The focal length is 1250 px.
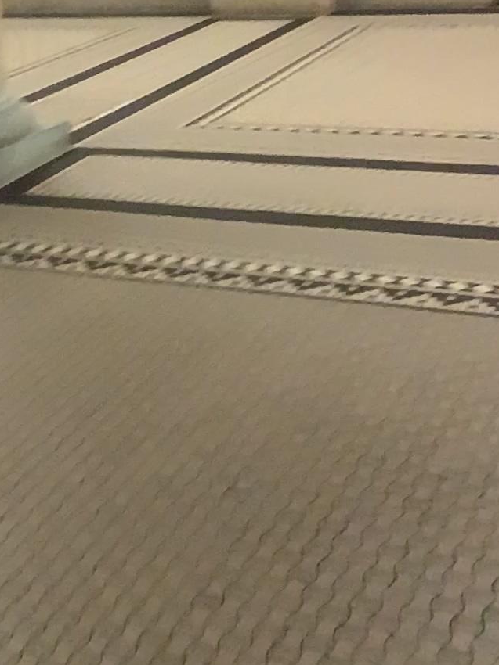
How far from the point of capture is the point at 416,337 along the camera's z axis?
305cm

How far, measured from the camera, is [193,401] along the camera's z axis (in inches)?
109

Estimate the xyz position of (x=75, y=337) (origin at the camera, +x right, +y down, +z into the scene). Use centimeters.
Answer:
(-43, 1, 314)

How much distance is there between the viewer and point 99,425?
2.69 m

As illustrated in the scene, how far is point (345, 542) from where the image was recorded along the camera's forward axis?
7.33 ft

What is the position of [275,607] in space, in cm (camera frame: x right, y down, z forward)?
(4, 43, 207)

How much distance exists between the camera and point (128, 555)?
87.6 inches

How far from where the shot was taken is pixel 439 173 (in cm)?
416

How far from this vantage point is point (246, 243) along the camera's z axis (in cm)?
369

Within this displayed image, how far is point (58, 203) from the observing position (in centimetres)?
411

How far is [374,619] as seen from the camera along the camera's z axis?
203cm
